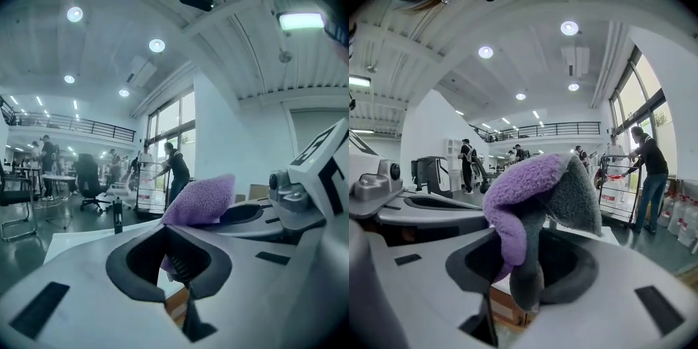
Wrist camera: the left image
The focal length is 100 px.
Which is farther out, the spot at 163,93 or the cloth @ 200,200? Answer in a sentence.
Between the cloth @ 200,200 and the spot at 163,93, the one that lies farther from the camera is the spot at 163,93.
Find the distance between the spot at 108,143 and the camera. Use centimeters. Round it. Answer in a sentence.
The z-distance from the camera to the spot at 108,143 is 470 centimeters.
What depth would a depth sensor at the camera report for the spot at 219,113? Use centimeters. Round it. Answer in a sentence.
From the viewpoint of this photo, the spot at 219,113 is 240 centimeters away.
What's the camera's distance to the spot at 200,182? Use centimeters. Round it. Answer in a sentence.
As far as I can tell, the spot at 200,182 is 11 centimeters from the camera.
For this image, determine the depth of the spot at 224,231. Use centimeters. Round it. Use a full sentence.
The distance from the camera to the spot at 224,231 comes out to 7 centimeters.
